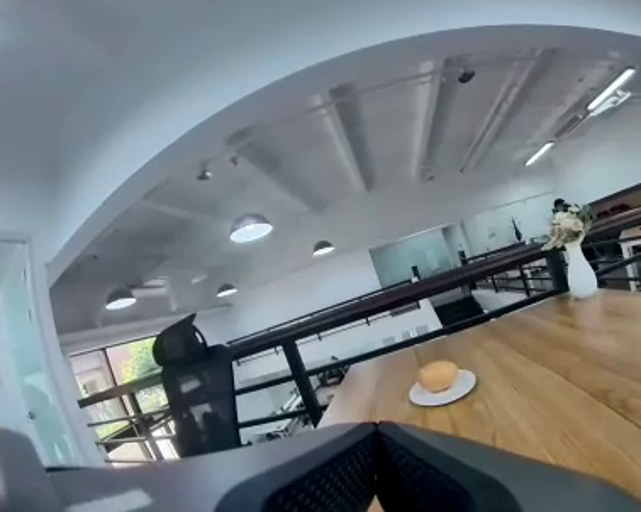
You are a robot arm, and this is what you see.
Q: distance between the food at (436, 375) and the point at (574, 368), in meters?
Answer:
0.28 m
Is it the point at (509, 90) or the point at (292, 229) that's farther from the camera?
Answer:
The point at (292, 229)
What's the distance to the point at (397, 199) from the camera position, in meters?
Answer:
6.34 m
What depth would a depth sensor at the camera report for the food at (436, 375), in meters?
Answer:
0.46 m
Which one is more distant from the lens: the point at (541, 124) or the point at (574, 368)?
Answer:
The point at (541, 124)
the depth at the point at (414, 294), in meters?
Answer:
0.98 m
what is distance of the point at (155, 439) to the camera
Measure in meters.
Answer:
1.44 m
